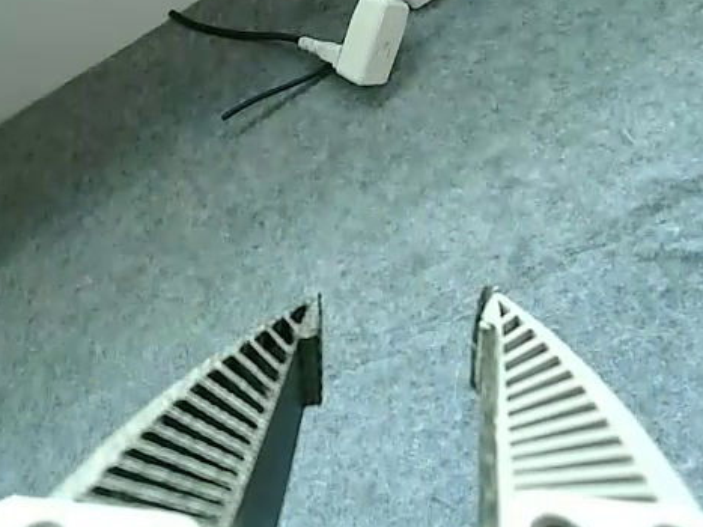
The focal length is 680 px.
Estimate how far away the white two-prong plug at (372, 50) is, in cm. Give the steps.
True span ~ 3.8 cm
Opposite edges: (350, 19), (389, 73)
Apparent span = sqrt((389 - 350)**2 + (73 - 19)**2) = 67 px
Distance from the camera = focal length * true span / apparent span = 680 * 3.8 / 67 = 38.6 cm
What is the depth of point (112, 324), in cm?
42.7
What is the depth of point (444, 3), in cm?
41.8
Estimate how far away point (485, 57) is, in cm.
39.1
